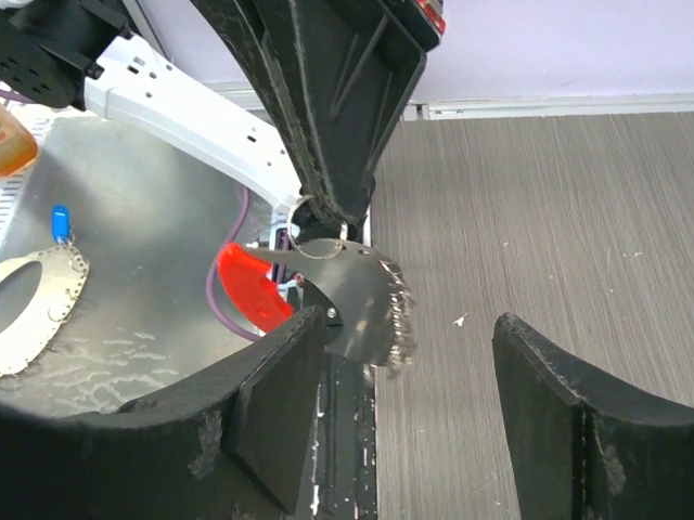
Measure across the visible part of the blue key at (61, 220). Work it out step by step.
Actual size ≈ 4.7 cm
Edge pixels: (61, 205), (61, 243)
Size in pixels = 243 − 205 = 38 px
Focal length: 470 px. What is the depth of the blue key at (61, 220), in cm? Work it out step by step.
Depth = focal length × actual size ÷ size in pixels = 470 × 4.7 ÷ 38 = 58.1 cm
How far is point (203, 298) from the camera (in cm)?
54.9
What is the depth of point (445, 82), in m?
0.748
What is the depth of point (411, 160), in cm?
65.4
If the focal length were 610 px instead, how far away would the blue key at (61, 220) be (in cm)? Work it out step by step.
Depth = focal length × actual size ÷ size in pixels = 610 × 4.7 ÷ 38 = 75.4 cm
